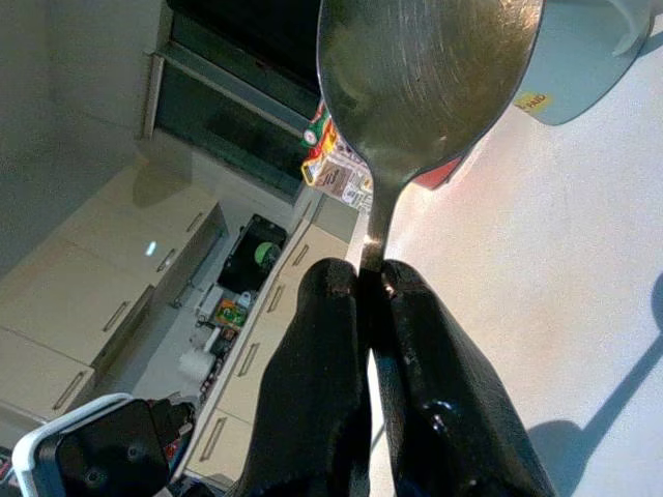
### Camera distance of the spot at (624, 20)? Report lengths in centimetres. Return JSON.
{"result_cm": 22.7}

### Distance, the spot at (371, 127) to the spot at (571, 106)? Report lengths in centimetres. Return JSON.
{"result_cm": 19.8}

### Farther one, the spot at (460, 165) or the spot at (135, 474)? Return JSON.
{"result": "spot at (460, 165)"}

